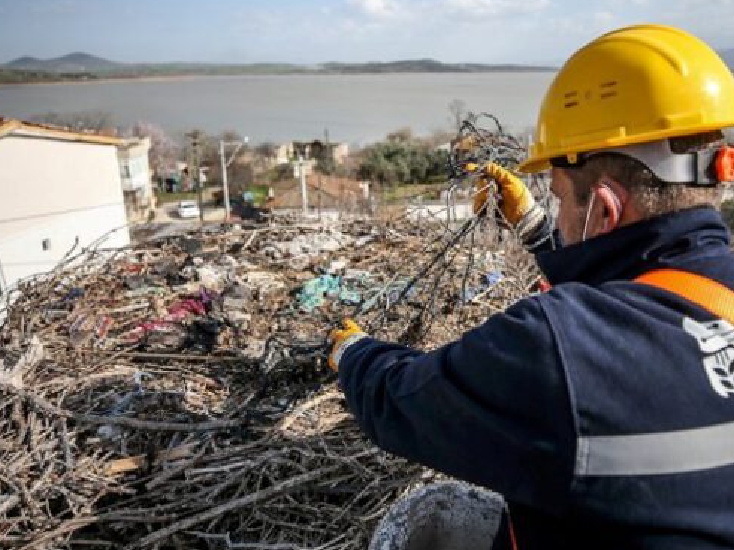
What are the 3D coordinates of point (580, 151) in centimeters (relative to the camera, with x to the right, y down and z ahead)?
(66, -38, 166)

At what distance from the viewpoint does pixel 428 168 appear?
29662 millimetres

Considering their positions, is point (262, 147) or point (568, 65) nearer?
point (568, 65)

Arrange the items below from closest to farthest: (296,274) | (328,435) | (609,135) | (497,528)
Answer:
(609,135) < (497,528) < (328,435) < (296,274)

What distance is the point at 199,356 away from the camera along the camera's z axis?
12.8 feet

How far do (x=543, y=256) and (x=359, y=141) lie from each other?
50.7 m

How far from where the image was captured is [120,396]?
3508 mm

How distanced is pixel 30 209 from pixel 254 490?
48.7 ft

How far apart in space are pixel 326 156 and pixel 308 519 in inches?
1391

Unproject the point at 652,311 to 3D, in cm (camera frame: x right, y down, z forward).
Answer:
(64, 8, 118)

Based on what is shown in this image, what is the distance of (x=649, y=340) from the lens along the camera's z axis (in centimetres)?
114

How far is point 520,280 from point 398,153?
31686mm

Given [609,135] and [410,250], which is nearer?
[609,135]

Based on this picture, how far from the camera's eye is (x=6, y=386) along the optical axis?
11.2 ft

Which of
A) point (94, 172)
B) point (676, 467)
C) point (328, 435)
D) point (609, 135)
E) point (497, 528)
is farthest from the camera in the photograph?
point (94, 172)

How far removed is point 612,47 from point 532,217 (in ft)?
4.29

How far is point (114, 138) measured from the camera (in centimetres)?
1764

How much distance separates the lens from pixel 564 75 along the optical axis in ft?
5.89

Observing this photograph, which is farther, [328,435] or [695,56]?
[328,435]

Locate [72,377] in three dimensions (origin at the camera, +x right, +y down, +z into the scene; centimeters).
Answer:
(-186, 65, 364)

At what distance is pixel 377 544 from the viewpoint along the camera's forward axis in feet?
6.05

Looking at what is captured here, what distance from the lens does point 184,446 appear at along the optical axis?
3.00 meters

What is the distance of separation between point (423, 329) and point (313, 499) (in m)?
1.35
